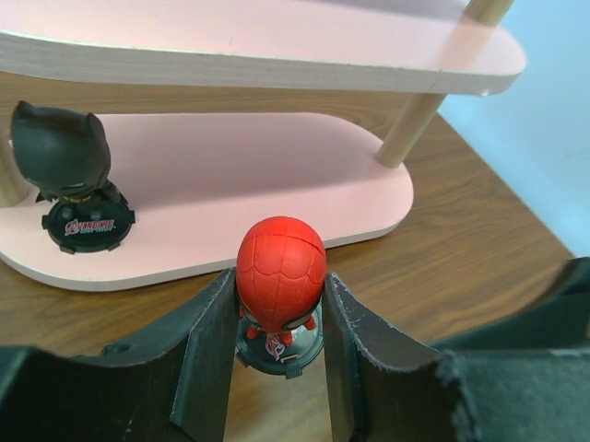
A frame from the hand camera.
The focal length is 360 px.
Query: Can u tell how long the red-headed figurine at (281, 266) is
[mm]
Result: About 45 millimetres.
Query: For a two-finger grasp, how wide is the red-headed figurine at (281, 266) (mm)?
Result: I'd estimate 31 millimetres.
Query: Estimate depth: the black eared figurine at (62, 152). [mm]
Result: Looks like 185 millimetres.
